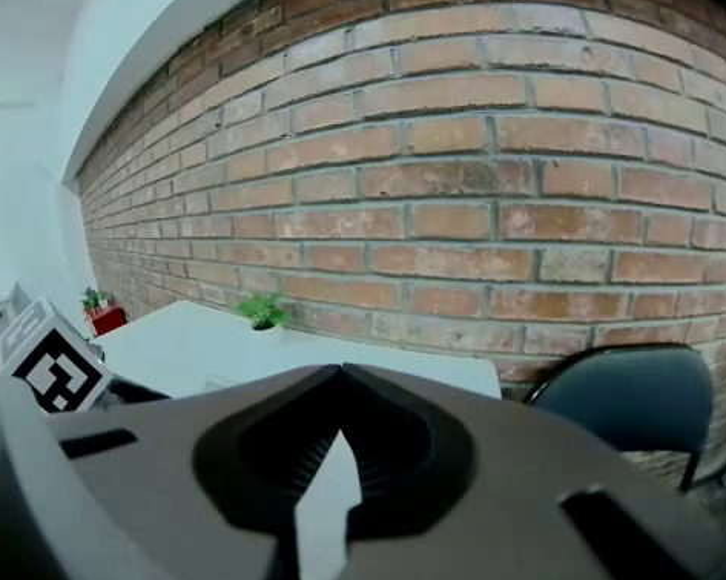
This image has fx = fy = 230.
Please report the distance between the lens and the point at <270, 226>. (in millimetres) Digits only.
392
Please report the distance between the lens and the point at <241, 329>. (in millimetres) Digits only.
466
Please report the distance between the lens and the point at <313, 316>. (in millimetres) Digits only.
435
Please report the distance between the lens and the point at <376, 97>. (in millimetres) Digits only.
257
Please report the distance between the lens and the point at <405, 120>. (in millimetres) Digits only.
261
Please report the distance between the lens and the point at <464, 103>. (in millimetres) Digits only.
230
